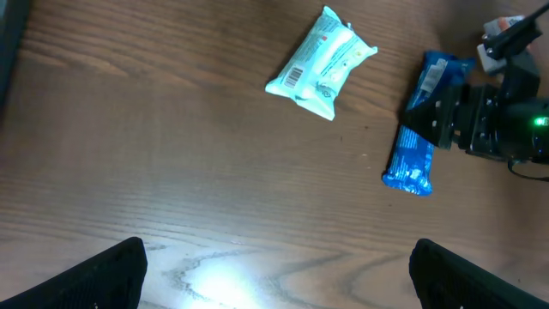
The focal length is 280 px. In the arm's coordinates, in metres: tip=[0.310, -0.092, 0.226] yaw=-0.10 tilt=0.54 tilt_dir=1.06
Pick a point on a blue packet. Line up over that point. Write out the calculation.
Blue packet: at (447, 69)
Where the gripper would land: (228, 189)
Error right in the picture ≈ 0.268 m
Error up in the picture ≈ 0.154 m
Picture right, in the arm's axes = (cos(yaw), sin(yaw)) = (cos(-0.10), sin(-0.10)) = (0.995, -0.100)
Picture up, in the arm's axes = (-sin(yaw), cos(yaw)) = (0.100, 0.995)
Move = error right · picture right + error up · picture up = 0.268 · (0.995, -0.100) + 0.154 · (0.100, 0.995) = (0.282, 0.126) m
New position = tip + move = (0.310, -0.092) + (0.282, 0.126) = (0.592, 0.034) m
Length of the move = √(0.282² + 0.126²) = 0.309 m
Lined up before moving (within 0.02 m)? 0.309 ≥ 0.02, so no
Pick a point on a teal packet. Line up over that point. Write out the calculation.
Teal packet: at (332, 51)
Where the gripper would land: (228, 189)
Error right in the picture ≈ 0.111 m
Error up in the picture ≈ 0.159 m
Picture right, in the arm's axes = (cos(yaw), sin(yaw)) = (cos(-0.10), sin(-0.10)) = (0.995, -0.100)
Picture up, in the arm's axes = (-sin(yaw), cos(yaw)) = (0.100, 0.995)
Move = error right · picture right + error up · picture up = 0.111 · (0.995, -0.100) + 0.159 · (0.100, 0.995) = (0.126, 0.147) m
New position = tip + move = (0.310, -0.092) + (0.126, 0.147) = (0.436, 0.055) m
Length of the move = √(0.126² + 0.147²) = 0.194 m
Lined up before moving (within 0.02 m)? 0.194 ≥ 0.02, so no
